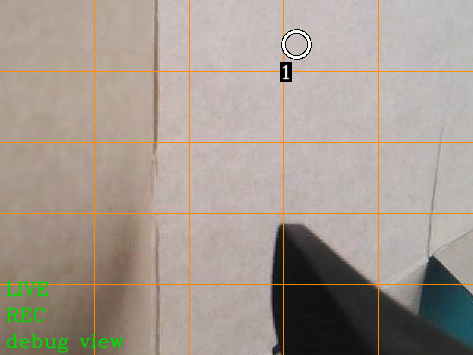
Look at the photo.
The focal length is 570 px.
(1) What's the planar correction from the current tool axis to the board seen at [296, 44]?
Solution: 0.051m to the right, 0.025m up
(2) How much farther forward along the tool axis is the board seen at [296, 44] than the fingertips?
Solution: Roughly 0.099m
